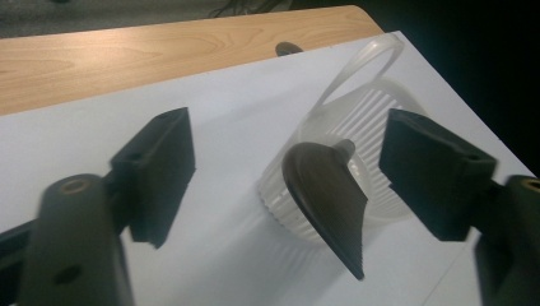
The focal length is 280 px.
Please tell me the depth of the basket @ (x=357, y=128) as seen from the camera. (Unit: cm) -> 27.5 cm, roughly.
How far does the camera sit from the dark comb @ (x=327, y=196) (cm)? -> I'd estimate 11.6 cm.
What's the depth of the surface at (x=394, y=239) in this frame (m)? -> Roughly 0.273 m.
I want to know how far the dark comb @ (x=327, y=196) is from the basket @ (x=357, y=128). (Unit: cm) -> 17.6 cm or so.
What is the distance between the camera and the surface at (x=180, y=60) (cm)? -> 30.8 cm.
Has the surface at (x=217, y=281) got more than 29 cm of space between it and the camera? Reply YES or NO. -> NO.
